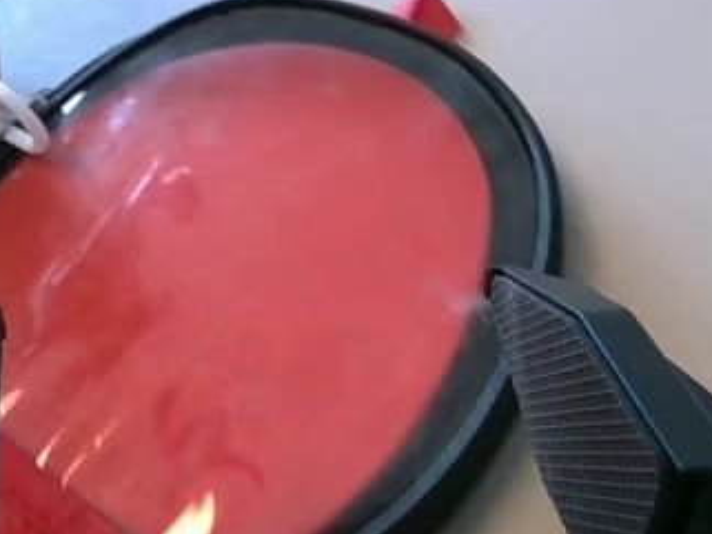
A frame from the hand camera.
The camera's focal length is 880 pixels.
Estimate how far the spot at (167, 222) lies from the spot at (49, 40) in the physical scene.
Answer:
About 11.2 centimetres
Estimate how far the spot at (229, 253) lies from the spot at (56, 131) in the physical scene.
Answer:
About 8.0 centimetres
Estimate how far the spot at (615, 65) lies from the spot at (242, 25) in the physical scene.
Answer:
About 10.8 centimetres
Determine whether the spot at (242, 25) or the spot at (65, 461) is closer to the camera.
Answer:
The spot at (65, 461)
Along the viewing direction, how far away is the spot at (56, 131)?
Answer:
About 26.0 centimetres
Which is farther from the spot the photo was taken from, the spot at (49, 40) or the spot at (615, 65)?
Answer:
The spot at (49, 40)
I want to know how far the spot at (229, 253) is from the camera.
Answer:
About 22.3 centimetres
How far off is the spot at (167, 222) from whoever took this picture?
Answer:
About 23.1 centimetres
